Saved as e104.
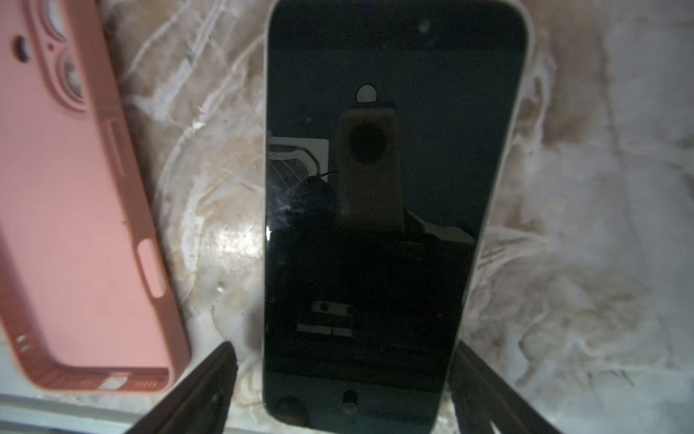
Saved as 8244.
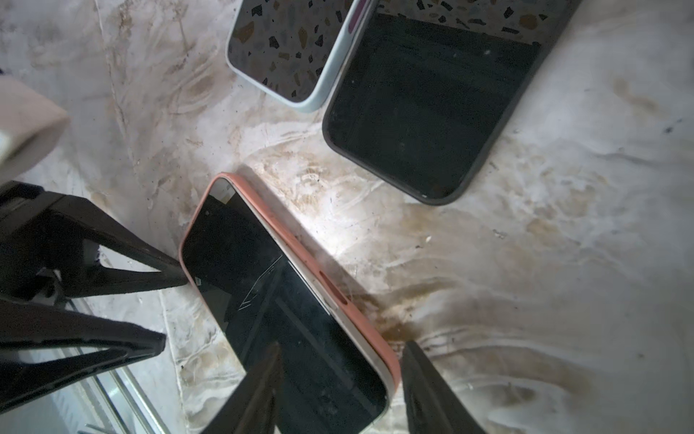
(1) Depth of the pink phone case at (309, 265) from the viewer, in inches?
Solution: approx. 5.0 inches
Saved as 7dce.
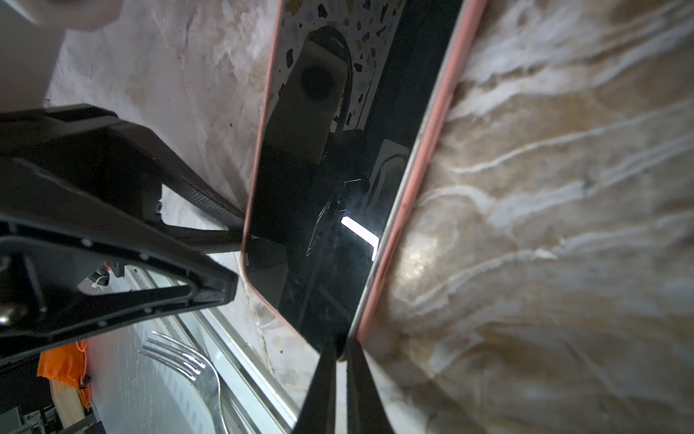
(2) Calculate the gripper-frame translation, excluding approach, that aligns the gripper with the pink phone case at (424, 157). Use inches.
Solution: 1.0 inches to the right / 2.7 inches up
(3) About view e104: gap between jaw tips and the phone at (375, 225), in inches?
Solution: approx. 2.1 inches
